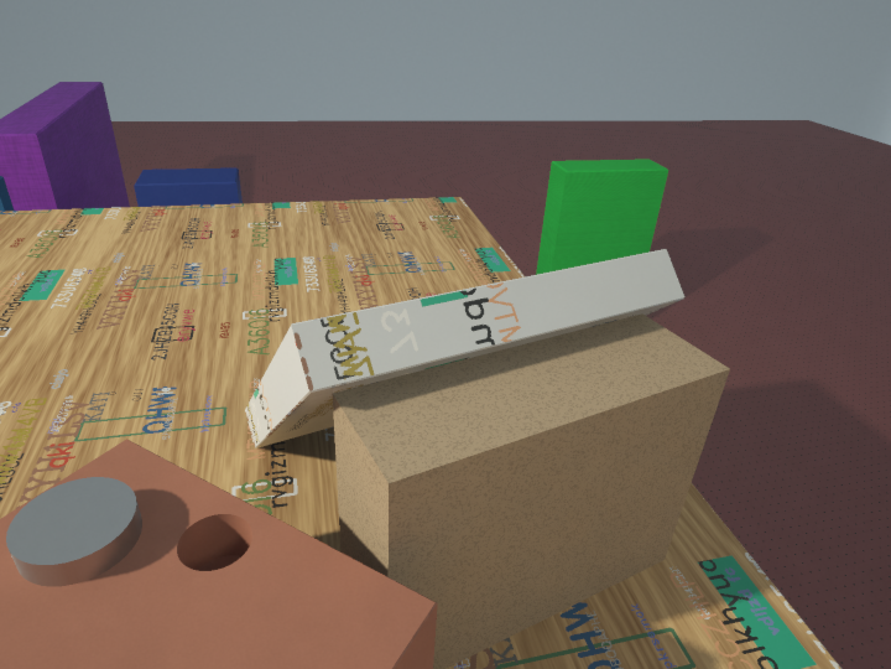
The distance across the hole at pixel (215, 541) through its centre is 22 mm.
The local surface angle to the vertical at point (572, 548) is 0 deg.
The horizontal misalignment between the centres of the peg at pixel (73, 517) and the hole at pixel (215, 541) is 40 mm.
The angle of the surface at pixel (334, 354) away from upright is 45 deg.
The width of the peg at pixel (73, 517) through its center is 34 mm.
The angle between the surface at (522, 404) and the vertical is 90 deg.
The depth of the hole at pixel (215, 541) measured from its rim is 20 mm.
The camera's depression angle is 31 deg.
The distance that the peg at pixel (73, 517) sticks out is 9 mm.
